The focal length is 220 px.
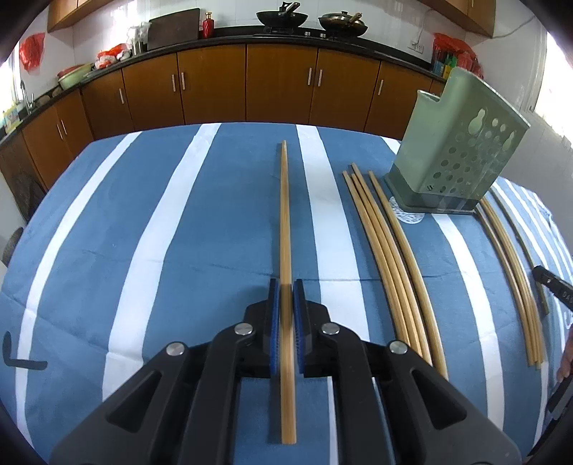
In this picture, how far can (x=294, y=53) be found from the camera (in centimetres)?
86.3

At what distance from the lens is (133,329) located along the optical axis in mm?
99

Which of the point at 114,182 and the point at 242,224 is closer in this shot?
the point at 242,224

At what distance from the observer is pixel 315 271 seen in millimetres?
139

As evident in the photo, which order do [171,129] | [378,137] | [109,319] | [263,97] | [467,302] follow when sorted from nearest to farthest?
[109,319] → [467,302] → [171,129] → [378,137] → [263,97]

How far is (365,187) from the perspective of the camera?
0.194m

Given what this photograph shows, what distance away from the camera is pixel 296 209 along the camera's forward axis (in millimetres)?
172

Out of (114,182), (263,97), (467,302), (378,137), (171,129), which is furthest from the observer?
(263,97)

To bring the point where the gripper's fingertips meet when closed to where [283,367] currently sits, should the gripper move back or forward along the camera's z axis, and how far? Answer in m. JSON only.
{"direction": "back", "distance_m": 0.034}

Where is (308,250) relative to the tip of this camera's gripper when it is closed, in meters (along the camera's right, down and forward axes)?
(0.016, -0.023, 0.019)

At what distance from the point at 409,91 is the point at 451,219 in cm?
135.9

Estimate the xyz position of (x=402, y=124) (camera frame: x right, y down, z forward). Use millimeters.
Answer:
(796, -745, 1218)

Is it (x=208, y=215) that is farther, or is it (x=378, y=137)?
(x=378, y=137)

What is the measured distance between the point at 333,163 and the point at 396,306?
157 millimetres

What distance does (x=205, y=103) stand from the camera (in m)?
1.042

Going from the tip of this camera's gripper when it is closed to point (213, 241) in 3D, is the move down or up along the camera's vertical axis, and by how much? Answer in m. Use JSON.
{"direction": "up", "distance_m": 0.029}

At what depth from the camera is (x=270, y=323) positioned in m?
0.076

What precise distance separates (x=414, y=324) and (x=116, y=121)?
165.9 centimetres

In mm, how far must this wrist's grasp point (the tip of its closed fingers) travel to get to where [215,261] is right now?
49

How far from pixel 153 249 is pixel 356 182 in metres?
0.184

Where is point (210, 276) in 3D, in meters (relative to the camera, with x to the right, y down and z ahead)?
(-0.047, 0.027, 0.130)

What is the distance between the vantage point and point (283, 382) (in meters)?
0.093

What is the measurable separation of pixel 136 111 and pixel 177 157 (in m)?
1.291

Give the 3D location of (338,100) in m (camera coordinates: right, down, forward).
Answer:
(0.310, -0.783, 1.100)

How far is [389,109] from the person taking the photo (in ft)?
3.715

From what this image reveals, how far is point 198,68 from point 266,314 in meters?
1.285

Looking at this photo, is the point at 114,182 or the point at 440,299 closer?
the point at 440,299
